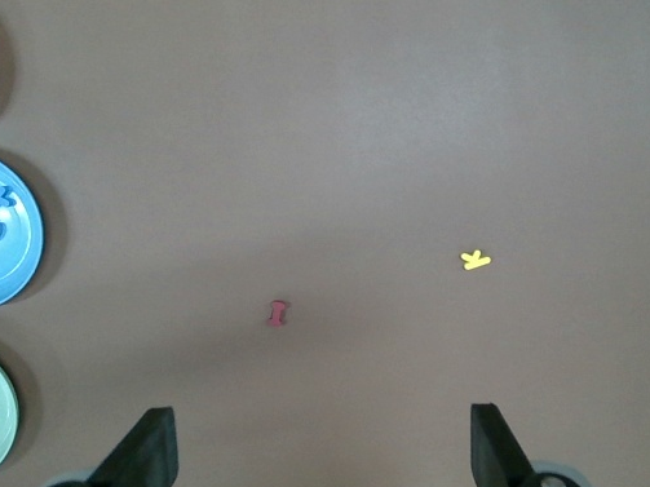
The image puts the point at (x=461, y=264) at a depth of 62.2 centimetres.
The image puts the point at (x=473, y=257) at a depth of 61.6 centimetres.
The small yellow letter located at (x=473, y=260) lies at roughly 61.7 centimetres from the camera.
